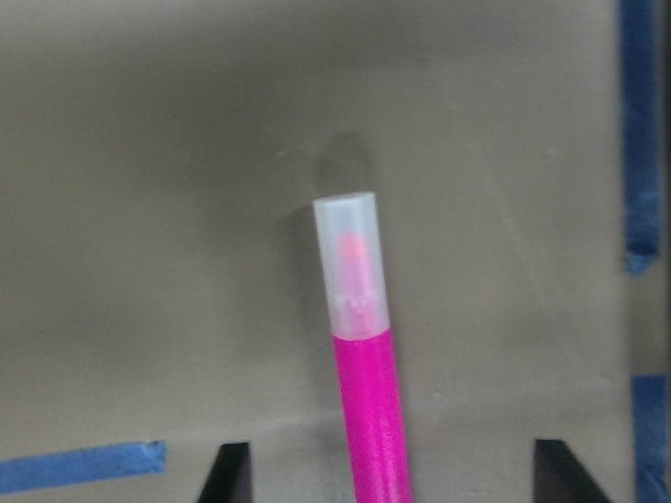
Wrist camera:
What's the depth of the spot at pixel x=14, y=476 in this frame? [cm] Reply in plain English.
Answer:
The spot at pixel x=14, y=476 is at a depth of 17.6 centimeters.
How far apart are the spot at pixel x=228, y=144 and the spot at pixel x=498, y=8 in real space, point to point? [cm] Reply in plain English.
Answer:
The spot at pixel x=228, y=144 and the spot at pixel x=498, y=8 are 7.6 centimeters apart.
Taking depth into account, what's the distance between the spot at pixel x=14, y=476 and the spot at pixel x=259, y=380? [cm] Reply in plain English.
Answer:
The straight-line distance between the spot at pixel x=14, y=476 and the spot at pixel x=259, y=380 is 7.5 centimeters.
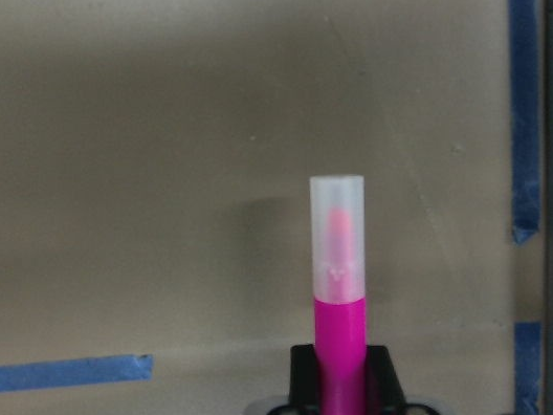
What's the depth of the spot at pixel x=131, y=77 in this frame? [cm] Reply in plain English.
Answer:
The spot at pixel x=131, y=77 is at a depth of 16.0 centimeters.
How far apart are the spot at pixel x=459, y=375 and the spot at pixel x=108, y=256 in real space, point to point? [cm] Reply in plain English.
Answer:
The spot at pixel x=459, y=375 and the spot at pixel x=108, y=256 are 13.3 centimeters apart.
Taking depth into account, what's the distance between the spot at pixel x=131, y=77 and the spot at pixel x=525, y=84? [cm] Reply in plain English.
Answer:
The straight-line distance between the spot at pixel x=131, y=77 and the spot at pixel x=525, y=84 is 13.1 centimeters.
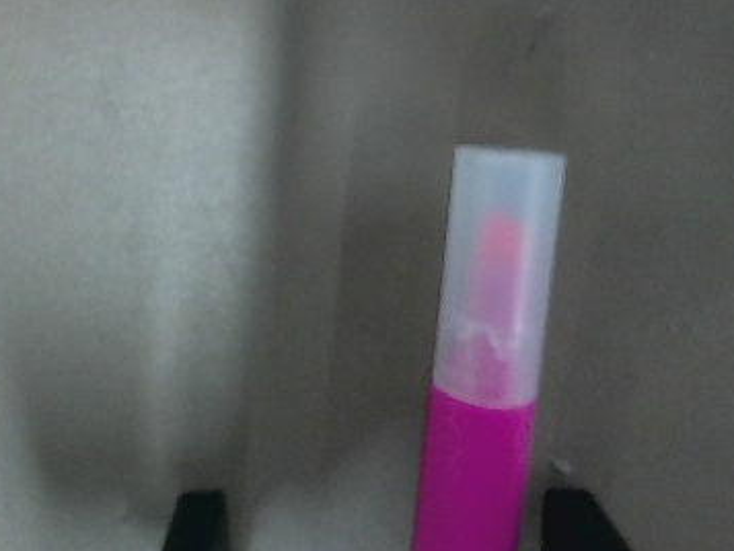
What's the depth of the spot at pixel x=521, y=11 in this frame? [cm] Reply in plain English.
Answer:
The spot at pixel x=521, y=11 is at a depth of 13.8 centimeters.
How far apart are the spot at pixel x=208, y=325 and the spot at pixel x=566, y=486 in real space, point to point? [cm] Reply in plain English.
Answer:
The spot at pixel x=208, y=325 and the spot at pixel x=566, y=486 are 6.1 centimeters apart.
Taking depth into account, what's the distance between the spot at pixel x=584, y=332 and the spot at pixel x=327, y=27? [cm] Reply in plain English.
Answer:
The straight-line distance between the spot at pixel x=584, y=332 and the spot at pixel x=327, y=27 is 6.0 centimeters.
